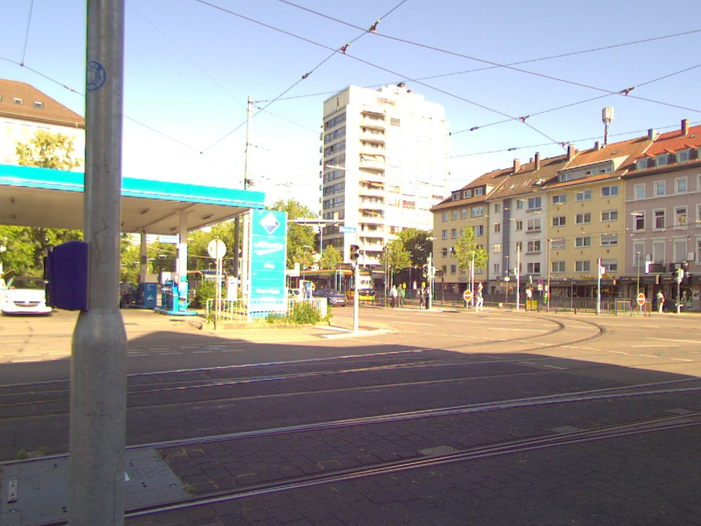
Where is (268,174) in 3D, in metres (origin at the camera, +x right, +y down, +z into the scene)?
(-4.51, -4.63, 30.90)

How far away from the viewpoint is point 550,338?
597 inches

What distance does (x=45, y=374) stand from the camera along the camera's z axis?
8158mm

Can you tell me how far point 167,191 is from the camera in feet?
73.0

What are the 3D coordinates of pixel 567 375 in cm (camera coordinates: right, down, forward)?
(336, 168, 871)

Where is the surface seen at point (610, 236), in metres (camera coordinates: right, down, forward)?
(31.66, -3.00, 69.08)

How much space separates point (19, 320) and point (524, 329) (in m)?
16.1

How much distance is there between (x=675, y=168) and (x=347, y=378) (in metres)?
62.1

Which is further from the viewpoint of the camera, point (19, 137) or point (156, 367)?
point (19, 137)

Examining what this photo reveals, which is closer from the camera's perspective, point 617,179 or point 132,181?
point 132,181

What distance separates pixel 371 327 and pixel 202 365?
10.4 meters

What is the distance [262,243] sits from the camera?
19804 millimetres

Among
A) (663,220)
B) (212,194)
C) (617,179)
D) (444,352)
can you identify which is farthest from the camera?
(617,179)

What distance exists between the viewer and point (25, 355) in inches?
431

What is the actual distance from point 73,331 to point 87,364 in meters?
6.78

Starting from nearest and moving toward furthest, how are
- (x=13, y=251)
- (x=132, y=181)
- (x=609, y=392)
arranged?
(x=609, y=392), (x=132, y=181), (x=13, y=251)

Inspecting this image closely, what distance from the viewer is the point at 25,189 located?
2196 centimetres

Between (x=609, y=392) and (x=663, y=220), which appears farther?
(x=663, y=220)

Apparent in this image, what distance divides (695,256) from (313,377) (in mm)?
60516

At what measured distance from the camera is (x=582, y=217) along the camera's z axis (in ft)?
225

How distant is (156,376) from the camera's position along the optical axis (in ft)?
26.0

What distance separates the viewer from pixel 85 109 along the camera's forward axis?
1685mm

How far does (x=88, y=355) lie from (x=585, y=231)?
217 ft
